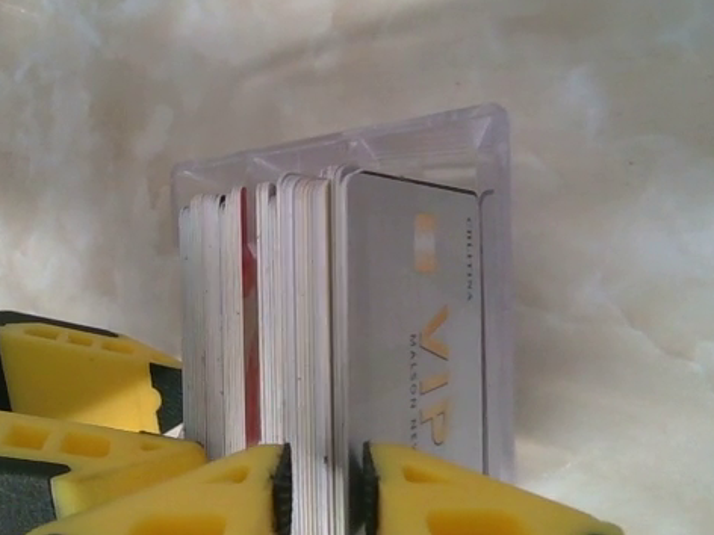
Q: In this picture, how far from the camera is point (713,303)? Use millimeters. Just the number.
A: 147
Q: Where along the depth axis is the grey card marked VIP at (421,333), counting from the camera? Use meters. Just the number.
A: 0.118
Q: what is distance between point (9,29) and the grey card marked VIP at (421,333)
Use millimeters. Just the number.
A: 274
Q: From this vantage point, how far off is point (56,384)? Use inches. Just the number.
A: 6.9
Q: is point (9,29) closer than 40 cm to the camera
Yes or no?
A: yes
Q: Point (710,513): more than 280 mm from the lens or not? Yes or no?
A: no
